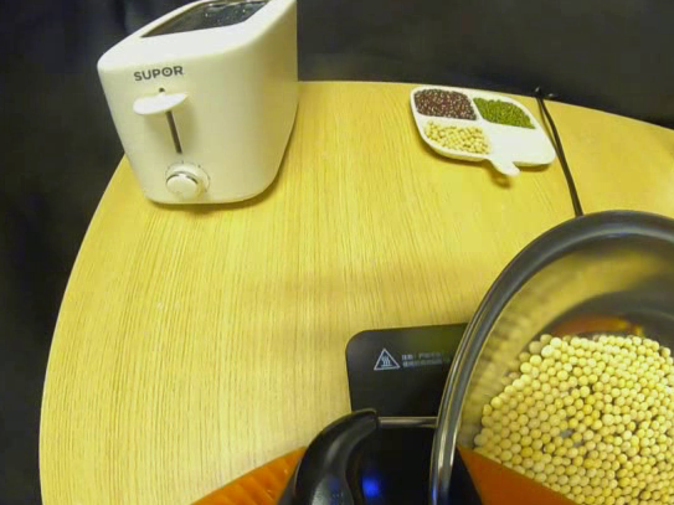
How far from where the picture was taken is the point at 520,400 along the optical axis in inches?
3.39

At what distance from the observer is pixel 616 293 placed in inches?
3.48

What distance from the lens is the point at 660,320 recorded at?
0.088 meters

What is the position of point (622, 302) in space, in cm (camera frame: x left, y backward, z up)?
(-8.0, -9.0, -1.4)

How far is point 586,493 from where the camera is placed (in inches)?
2.70

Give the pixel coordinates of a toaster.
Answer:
(202, 96)

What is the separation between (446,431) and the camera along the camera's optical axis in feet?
0.196

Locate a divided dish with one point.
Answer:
[482,127]

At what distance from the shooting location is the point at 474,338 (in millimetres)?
65

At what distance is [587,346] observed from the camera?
92mm

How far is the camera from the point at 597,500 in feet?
0.219

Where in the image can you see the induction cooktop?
(401, 362)

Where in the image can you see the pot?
[643,381]
